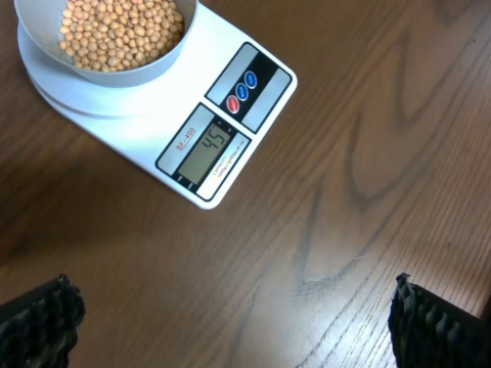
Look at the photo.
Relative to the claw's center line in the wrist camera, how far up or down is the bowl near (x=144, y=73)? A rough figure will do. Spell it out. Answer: forty-one millimetres up
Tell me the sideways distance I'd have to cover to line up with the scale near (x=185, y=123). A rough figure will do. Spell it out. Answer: forty-four millimetres to the left
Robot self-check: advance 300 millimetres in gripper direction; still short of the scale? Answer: no
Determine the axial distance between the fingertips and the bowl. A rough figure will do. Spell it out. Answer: one hundred sixty-four millimetres
